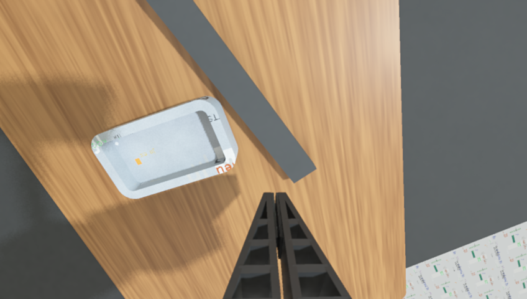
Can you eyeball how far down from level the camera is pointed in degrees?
About 69 degrees
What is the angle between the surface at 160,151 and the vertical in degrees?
About 90 degrees
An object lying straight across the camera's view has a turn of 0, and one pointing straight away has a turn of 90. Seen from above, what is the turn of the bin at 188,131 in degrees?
About 18 degrees
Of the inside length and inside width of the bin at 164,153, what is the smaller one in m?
About 0.037 m
